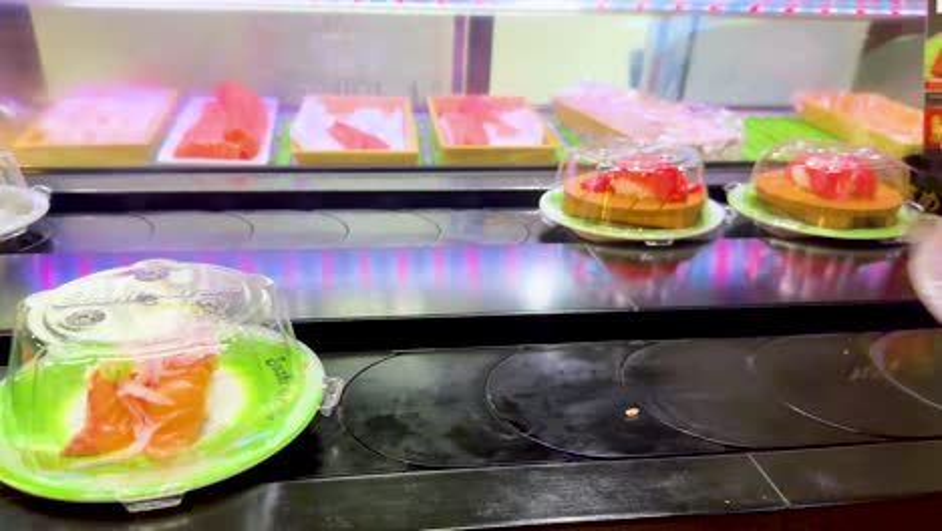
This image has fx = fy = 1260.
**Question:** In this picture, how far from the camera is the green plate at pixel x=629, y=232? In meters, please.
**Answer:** 0.981 m

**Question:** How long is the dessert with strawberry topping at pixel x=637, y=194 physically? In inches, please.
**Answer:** 4.3 in

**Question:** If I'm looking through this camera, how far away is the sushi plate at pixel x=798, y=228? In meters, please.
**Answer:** 1.000 m

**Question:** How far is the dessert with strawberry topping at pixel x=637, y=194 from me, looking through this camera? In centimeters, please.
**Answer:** 99.0 cm

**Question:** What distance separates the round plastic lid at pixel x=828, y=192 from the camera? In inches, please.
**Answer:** 39.9 in

